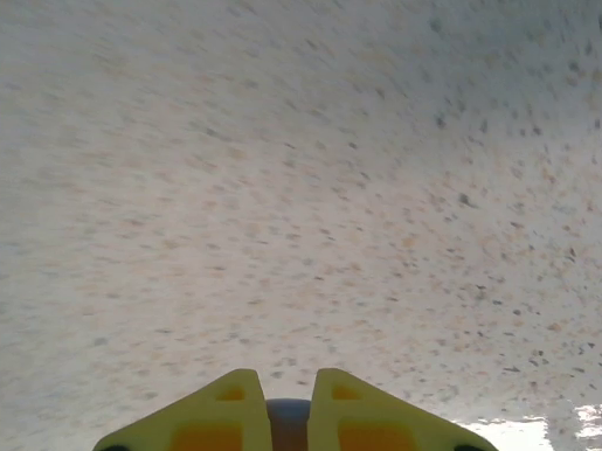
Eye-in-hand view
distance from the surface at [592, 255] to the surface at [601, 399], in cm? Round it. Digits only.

5

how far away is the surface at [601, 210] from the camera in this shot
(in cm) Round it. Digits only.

17

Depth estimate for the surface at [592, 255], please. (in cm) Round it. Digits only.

17

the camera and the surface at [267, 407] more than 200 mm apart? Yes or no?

No.

